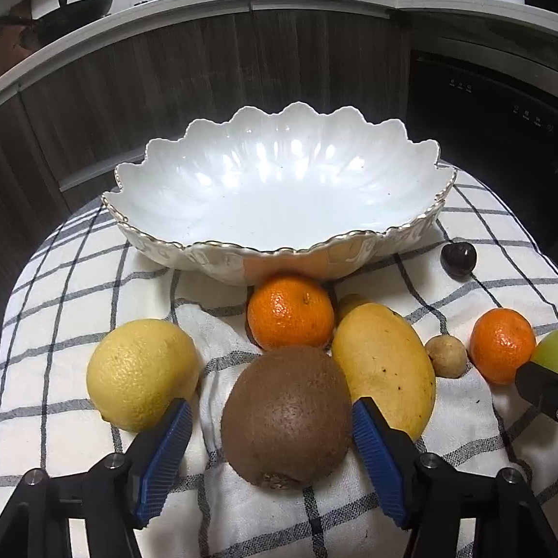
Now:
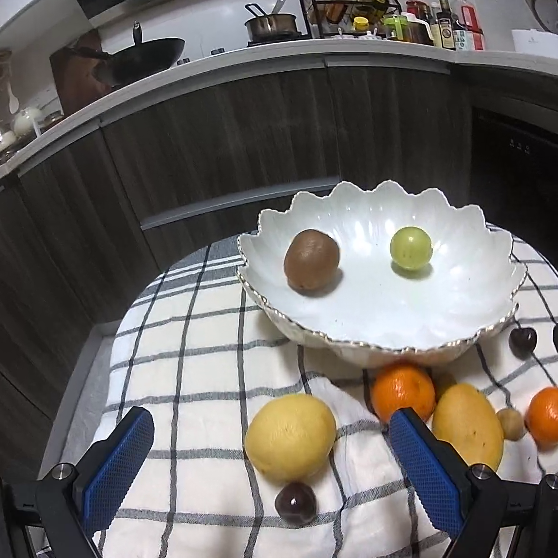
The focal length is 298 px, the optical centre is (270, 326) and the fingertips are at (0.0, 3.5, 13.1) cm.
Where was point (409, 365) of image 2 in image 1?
[294, 275]
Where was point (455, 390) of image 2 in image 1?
[363, 311]
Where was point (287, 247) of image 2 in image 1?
[173, 173]
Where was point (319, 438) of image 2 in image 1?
[161, 369]
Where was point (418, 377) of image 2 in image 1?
[306, 290]
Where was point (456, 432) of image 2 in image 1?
[359, 367]
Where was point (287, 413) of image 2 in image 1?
[122, 338]
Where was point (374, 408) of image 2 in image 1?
[253, 335]
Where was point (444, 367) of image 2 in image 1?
[348, 282]
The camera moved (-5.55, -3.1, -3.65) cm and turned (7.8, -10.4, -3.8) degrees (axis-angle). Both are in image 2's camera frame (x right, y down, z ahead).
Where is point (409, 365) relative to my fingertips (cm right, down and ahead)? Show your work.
Match in image 1: (294, 275)
Lens distortion: too large to triangulate
Depth by eye ≈ 18.8 cm
Right of the camera ≈ 9.5 cm
Down from the camera ≈ 2.7 cm
From the fingertips = (right, down, depth) − fingertips = (9.5, 2.7, 18.8) − (0.0, 3.5, 13.1) = (9.5, -0.8, 5.7) cm
Between the fingers? no
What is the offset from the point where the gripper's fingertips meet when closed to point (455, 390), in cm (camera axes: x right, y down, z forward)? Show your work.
Match in image 1: (363, 311)
Lens distortion: too large to triangulate
Depth by eye ≈ 17.3 cm
Right of the camera ≈ 12.7 cm
Down from the camera ≈ 4.3 cm
From the fingertips = (right, down, depth) − fingertips = (12.7, 4.3, 17.3) − (0.0, 3.5, 13.1) = (12.7, 0.8, 4.2) cm
Between the fingers? no
